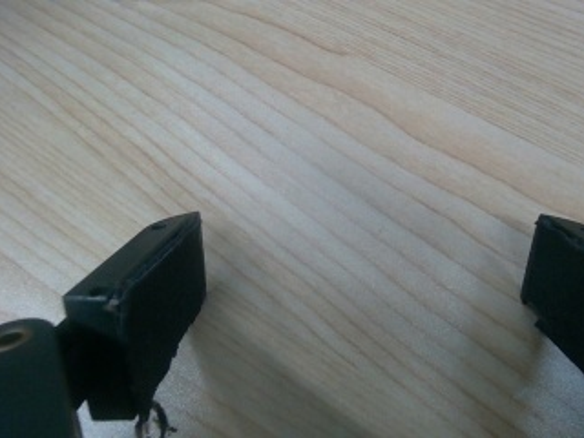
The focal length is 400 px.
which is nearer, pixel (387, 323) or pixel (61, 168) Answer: Pixel (387, 323)
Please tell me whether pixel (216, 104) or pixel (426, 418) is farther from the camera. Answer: Pixel (216, 104)
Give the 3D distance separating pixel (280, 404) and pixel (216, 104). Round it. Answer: 10 centimeters
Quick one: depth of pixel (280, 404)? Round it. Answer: 9 centimeters
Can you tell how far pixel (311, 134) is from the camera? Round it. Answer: 13 centimeters
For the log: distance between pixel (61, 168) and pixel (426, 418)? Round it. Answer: 13 centimeters
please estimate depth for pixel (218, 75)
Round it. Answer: 15 centimeters
